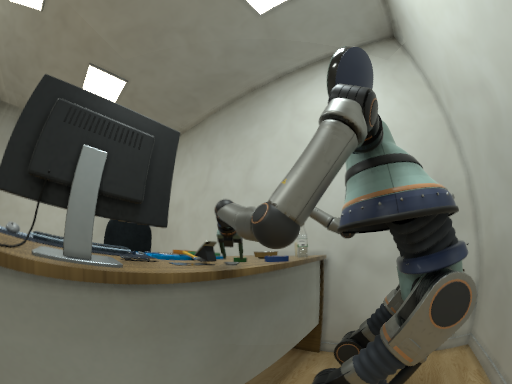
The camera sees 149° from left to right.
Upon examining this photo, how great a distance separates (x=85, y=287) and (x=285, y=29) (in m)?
2.067

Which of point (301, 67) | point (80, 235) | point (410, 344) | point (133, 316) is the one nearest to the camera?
point (410, 344)

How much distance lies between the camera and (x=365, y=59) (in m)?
0.536

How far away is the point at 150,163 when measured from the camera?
493 millimetres

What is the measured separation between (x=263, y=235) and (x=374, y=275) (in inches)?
43.89

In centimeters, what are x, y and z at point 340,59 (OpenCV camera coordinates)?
(27.8, -43.6, 49.6)

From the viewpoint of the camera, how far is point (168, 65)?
1.656 meters

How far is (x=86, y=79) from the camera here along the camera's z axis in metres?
1.471

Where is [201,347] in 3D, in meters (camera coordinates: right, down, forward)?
(-0.155, 0.443, 0.416)

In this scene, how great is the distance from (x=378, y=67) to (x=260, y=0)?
1147mm

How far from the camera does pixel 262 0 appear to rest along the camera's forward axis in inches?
40.15

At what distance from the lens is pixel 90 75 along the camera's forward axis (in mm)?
1440

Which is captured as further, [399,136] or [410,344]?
[399,136]

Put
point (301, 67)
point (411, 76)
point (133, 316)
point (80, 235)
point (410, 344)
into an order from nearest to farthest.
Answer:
point (410, 344) → point (80, 235) → point (133, 316) → point (411, 76) → point (301, 67)

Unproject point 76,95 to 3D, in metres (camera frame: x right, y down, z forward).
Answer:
(-0.471, -0.253, 0.309)

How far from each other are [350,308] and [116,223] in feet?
5.981

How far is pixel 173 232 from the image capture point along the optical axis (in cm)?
249.5

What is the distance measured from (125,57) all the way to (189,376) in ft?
8.344

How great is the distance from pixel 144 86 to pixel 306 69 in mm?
1916

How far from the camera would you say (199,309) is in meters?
0.452

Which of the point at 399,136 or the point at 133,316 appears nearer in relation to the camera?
the point at 133,316

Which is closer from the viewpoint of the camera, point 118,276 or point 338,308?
point 118,276

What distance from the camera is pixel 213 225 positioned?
6.583 ft
